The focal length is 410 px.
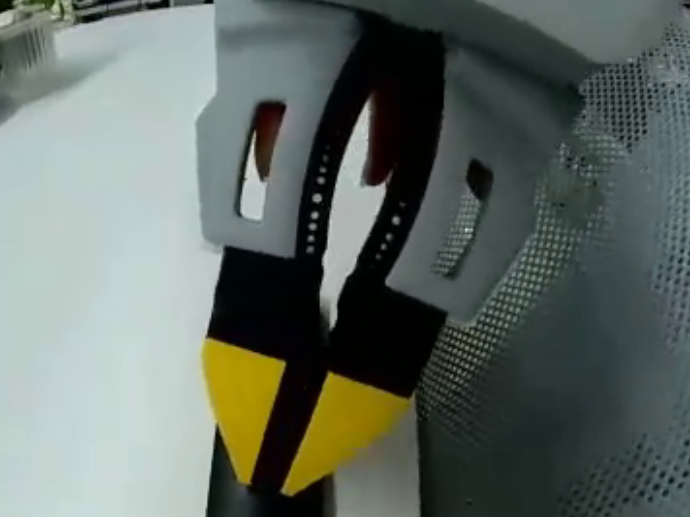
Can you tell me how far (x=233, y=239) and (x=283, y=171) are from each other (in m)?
0.019

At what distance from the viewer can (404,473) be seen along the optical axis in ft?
0.437

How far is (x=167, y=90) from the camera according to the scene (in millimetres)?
401

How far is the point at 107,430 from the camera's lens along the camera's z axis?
4.87 inches

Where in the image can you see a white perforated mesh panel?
[654, 444]

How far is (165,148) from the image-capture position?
0.290 m

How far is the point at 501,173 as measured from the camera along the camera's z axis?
0.267 ft

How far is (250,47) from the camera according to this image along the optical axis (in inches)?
3.00

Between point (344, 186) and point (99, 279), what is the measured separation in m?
0.160

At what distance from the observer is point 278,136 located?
8.1cm

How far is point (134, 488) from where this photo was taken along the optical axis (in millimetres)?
110

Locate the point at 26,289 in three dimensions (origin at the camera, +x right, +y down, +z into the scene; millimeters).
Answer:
(-165, 6, 169)

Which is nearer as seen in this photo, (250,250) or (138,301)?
(250,250)

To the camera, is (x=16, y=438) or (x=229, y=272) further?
(x=16, y=438)

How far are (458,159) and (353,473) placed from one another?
109 millimetres

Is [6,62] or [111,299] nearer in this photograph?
[111,299]

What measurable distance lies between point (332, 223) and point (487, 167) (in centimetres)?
15.8

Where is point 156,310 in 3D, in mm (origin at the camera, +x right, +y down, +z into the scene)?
(-85, 21, 170)
